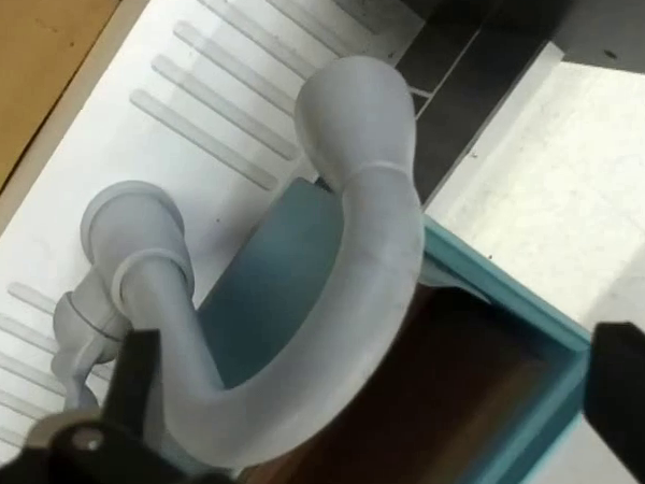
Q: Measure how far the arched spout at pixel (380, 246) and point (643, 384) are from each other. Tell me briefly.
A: 8.3 centimeters
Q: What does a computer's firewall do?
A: It monitors network traffic and blocks connections that its rules don't allow.
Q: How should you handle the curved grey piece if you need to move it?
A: Grip gently, without forcing it.
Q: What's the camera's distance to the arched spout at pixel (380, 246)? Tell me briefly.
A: Roughly 21.4 centimeters.
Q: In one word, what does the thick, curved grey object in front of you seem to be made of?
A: Plastic
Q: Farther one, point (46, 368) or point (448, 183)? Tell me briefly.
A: point (46, 368)
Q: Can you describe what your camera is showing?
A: A curved grey faucet-like piece arches over a white ridged surface and a teal open container, with dark gripper parts at the edges of the view.
